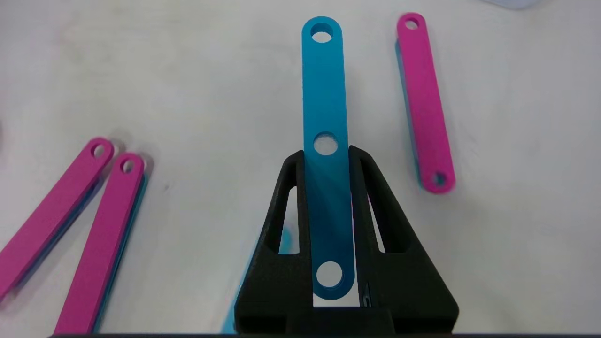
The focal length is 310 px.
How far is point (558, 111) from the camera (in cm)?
20.7
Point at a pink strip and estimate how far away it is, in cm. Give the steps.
Position in the image: (435, 162)
Edge pixels: (409, 106), (440, 100)
Apparent size = √((440 − 409)² + (106 − 100)²) = 32 px
Actual size ≈ 2.1 cm
Distance from the camera = focal length × actual size / apparent size = 310 × 2.1 / 32 = 20.3 cm
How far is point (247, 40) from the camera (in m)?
0.233
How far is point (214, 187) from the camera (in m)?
0.203
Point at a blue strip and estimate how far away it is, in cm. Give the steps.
Position in the image: (324, 93)
Edge pixels: (305, 159), (348, 157)
Apparent size = √((348 − 305)² + (159 − 157)²) = 43 px
Actual size ≈ 2.0 cm
Distance from the camera = focal length × actual size / apparent size = 310 × 2.0 / 43 = 14.4 cm
